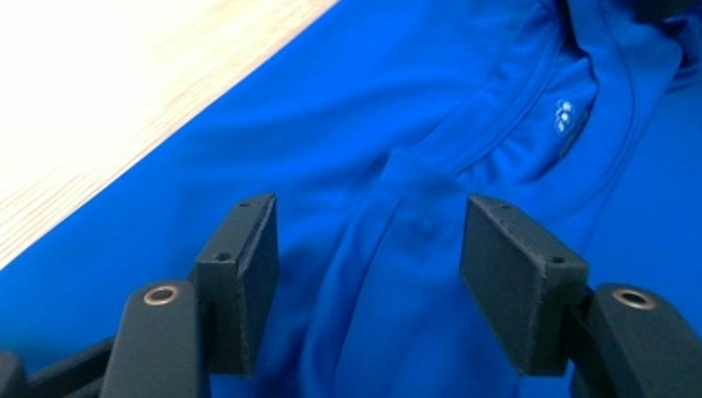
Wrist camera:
- closest between the surface at 635,236 and the surface at 274,106: surface at 635,236
- proximity winner the surface at 677,386 vs the neckline at 580,117: surface at 677,386
- depth diff the surface at 427,123 - the surface at 686,291 (meters): 0.042
- the surface at 237,13 distance to camera (meters): 0.195
